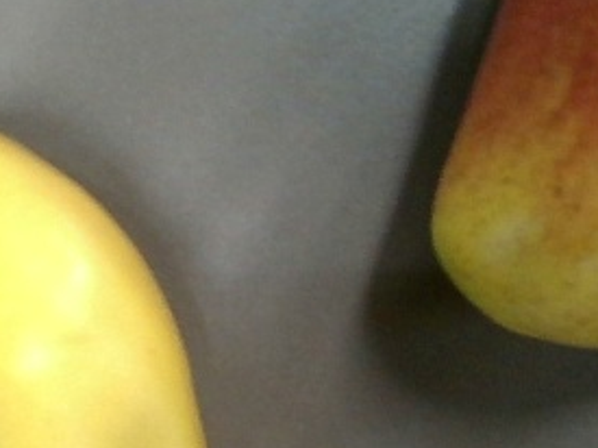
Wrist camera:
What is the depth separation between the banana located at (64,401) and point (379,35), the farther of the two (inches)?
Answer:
About 1.5 inches.
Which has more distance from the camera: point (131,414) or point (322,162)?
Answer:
Point (322,162).
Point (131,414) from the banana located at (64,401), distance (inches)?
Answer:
About 0.4 inches.
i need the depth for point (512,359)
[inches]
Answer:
About 6.4 inches.
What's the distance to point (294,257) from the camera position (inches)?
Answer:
About 6.3 inches.
